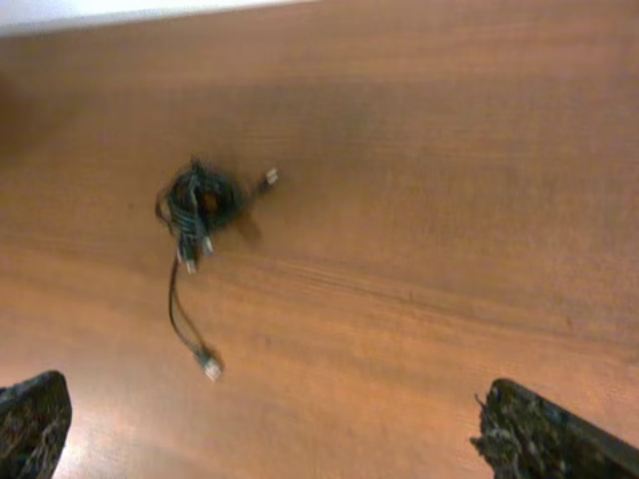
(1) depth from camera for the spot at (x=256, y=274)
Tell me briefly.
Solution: 17.9 inches from the camera.
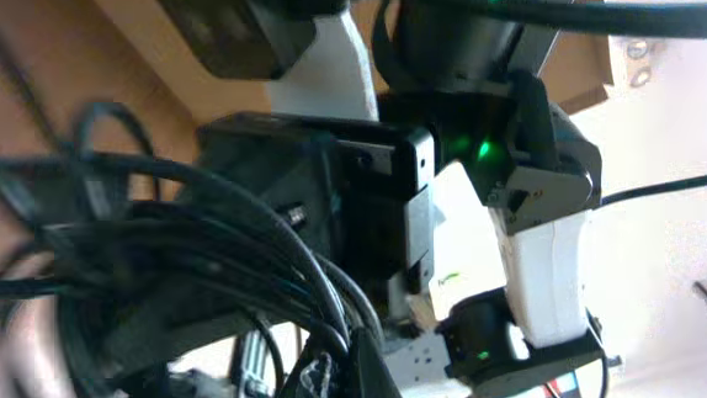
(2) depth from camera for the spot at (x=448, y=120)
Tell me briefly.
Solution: 8.0 inches from the camera.
